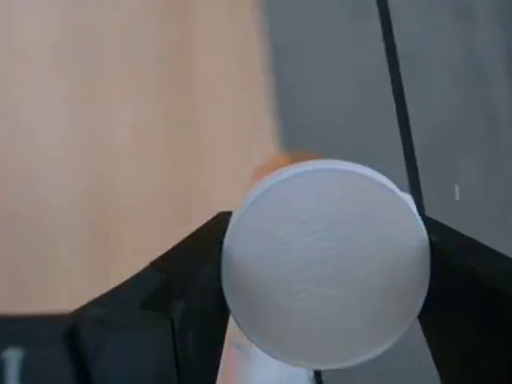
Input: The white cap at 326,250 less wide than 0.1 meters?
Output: yes
